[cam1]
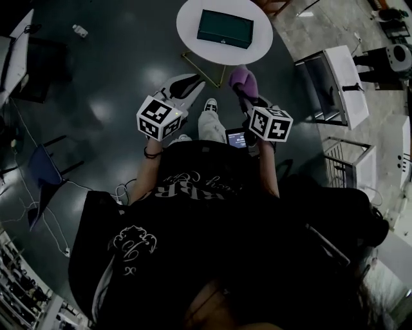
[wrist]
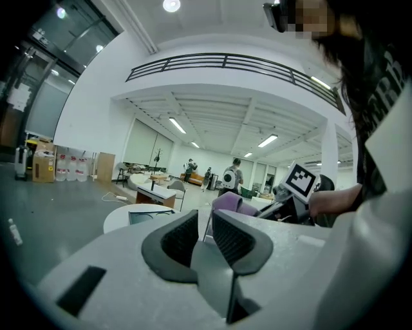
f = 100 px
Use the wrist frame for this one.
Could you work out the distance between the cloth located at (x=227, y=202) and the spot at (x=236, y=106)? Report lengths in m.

2.49 m

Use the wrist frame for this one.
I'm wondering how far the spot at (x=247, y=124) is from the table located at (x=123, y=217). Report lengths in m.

2.98 m

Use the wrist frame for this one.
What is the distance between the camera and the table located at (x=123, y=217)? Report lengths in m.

0.40 m

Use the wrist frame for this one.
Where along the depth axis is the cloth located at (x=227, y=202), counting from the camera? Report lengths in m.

0.19 m

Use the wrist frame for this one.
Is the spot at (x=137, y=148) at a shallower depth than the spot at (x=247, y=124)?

no

